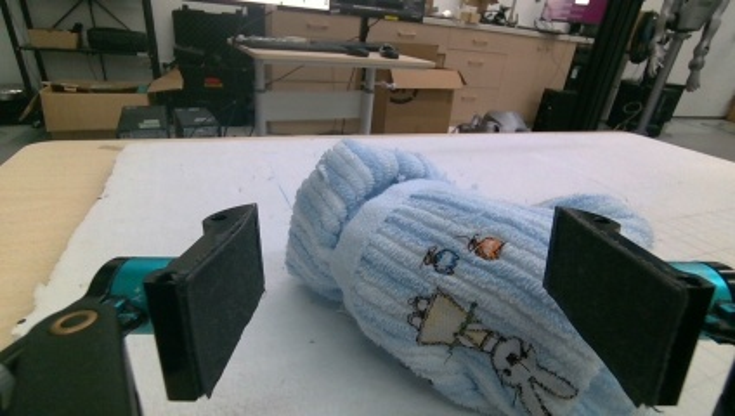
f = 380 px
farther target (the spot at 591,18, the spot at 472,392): The spot at 591,18
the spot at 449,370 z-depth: 13.6 cm
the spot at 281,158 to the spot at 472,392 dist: 29.7 cm
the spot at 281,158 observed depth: 38.0 cm
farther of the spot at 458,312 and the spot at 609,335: The spot at 458,312
